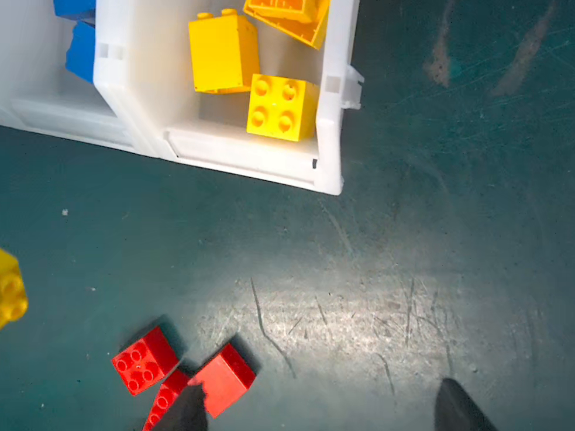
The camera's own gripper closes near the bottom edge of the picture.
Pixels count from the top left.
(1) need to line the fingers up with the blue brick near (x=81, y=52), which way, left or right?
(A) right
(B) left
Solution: B
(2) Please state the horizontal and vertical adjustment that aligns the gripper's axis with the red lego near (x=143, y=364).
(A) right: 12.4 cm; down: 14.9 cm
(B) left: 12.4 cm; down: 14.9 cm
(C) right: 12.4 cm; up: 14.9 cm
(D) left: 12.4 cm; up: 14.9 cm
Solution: B
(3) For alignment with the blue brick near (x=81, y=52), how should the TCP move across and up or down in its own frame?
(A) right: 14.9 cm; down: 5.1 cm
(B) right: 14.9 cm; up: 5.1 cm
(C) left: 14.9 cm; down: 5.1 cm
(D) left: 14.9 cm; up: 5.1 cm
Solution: D
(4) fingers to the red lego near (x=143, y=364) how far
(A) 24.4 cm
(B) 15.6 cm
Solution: A
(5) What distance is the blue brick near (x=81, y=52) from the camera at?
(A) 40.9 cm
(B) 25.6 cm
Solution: B
